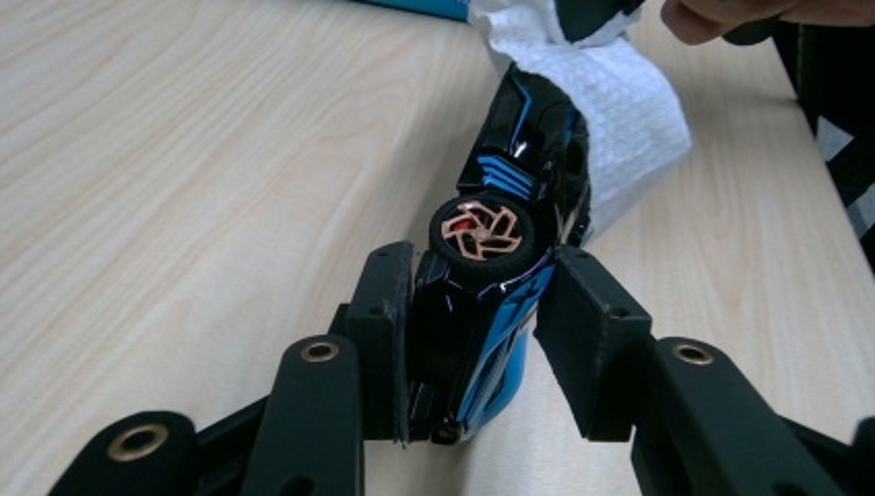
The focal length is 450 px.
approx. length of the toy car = 0.083 meters.
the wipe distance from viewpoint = 0.129 meters.
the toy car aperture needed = 0.024 meters.
